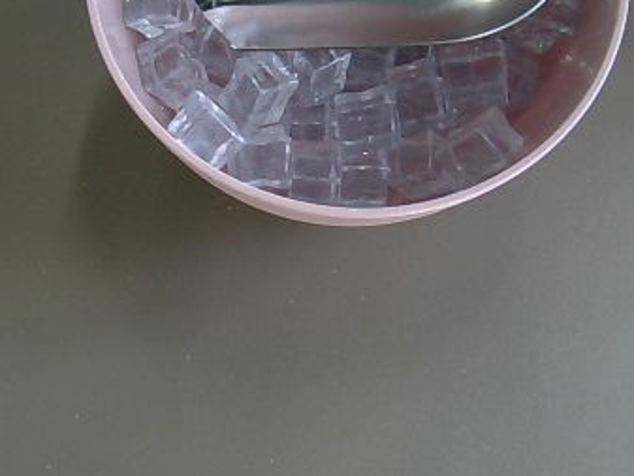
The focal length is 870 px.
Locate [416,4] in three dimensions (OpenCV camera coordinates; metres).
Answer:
(0.036, -0.084, 0.325)

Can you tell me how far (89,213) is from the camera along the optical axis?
1.284 ft

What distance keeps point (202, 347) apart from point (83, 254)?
6.8 centimetres

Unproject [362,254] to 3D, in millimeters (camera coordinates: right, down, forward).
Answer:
(20, 8, 397)

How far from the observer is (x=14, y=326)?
37.5 cm

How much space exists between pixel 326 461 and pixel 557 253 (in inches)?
5.56

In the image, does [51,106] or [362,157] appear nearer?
[362,157]

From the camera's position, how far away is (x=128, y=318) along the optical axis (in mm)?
381

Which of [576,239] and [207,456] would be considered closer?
[207,456]

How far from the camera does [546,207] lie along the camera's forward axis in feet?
1.345

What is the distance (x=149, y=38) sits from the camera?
0.331 m

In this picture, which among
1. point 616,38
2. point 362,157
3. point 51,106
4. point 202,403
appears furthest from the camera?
point 51,106

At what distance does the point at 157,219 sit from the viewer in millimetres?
393

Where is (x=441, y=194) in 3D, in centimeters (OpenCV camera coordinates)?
(4.7, -1.6, 33.8)

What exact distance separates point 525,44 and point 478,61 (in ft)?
0.068

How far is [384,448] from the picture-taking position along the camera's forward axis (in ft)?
1.232

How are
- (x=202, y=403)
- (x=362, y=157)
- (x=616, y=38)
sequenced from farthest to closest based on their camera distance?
(x=202, y=403)
(x=362, y=157)
(x=616, y=38)

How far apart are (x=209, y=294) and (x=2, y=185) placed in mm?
109

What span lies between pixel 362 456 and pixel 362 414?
0.058 feet

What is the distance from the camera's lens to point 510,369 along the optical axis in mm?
389

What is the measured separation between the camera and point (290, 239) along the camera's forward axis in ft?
1.298

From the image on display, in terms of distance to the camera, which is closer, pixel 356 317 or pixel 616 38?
pixel 616 38

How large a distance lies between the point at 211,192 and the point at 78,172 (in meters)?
0.063
